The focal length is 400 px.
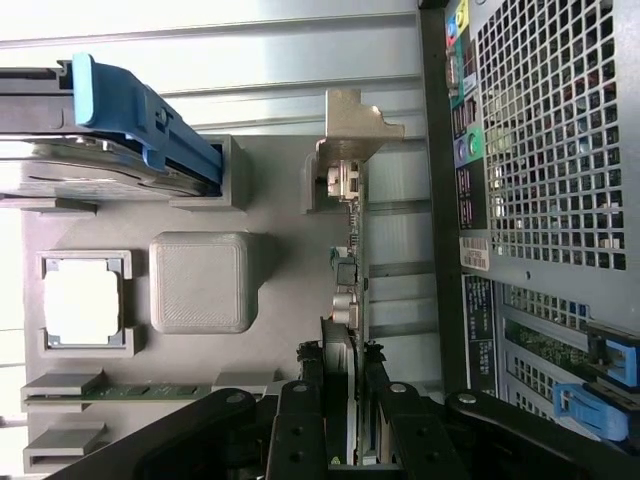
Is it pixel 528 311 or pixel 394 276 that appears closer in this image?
pixel 528 311

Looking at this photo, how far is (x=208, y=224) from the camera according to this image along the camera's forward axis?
0.248m

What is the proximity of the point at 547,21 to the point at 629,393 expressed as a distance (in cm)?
12.7

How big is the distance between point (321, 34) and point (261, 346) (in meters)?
0.203

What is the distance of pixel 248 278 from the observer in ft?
0.366

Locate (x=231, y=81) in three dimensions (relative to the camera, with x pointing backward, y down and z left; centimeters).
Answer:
(-25.1, -10.5, 5.6)

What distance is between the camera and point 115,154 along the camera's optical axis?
0.113 meters

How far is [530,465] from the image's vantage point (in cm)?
8.4

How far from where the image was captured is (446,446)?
7.6cm

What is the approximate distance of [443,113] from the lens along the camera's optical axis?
9.21 inches

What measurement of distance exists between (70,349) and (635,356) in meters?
0.272

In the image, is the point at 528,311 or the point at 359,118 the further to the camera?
the point at 528,311

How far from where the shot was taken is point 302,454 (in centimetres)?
7.4

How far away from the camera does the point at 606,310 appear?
0.400 feet

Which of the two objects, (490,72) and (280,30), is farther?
(280,30)

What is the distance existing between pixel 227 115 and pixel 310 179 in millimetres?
85

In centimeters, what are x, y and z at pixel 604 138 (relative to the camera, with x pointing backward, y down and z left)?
(-11.7, -3.2, -8.6)

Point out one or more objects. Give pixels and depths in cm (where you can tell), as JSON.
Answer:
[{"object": "stand", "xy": [315, 190], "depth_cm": 21.6}, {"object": "gpu", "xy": [352, 251]}]
